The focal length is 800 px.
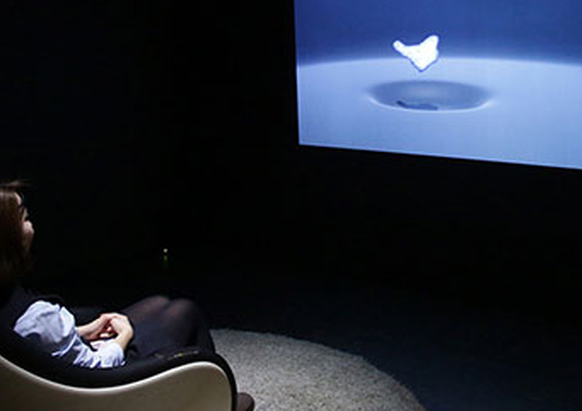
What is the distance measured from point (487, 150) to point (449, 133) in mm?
247

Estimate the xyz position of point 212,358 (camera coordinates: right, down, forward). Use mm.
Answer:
(-260, 510, 2643)

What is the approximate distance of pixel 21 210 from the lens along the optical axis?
2432mm

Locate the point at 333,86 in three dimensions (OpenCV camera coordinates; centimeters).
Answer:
(27, -77, 520)

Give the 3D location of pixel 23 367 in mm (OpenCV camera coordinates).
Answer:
(-734, 446, 2136)

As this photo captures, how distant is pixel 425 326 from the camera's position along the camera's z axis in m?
4.43

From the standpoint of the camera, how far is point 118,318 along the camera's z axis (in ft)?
9.49

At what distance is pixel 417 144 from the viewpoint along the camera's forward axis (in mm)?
4897

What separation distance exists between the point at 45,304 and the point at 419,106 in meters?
2.96

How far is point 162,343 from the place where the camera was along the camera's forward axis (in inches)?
112

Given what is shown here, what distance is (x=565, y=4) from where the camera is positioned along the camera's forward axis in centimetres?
418

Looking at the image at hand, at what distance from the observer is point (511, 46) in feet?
14.4

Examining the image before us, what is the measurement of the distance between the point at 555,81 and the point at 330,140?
1.53 m

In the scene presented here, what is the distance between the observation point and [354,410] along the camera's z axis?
338cm

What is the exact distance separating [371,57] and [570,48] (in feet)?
3.96

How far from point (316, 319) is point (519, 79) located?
1.69m

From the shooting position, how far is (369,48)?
498 centimetres
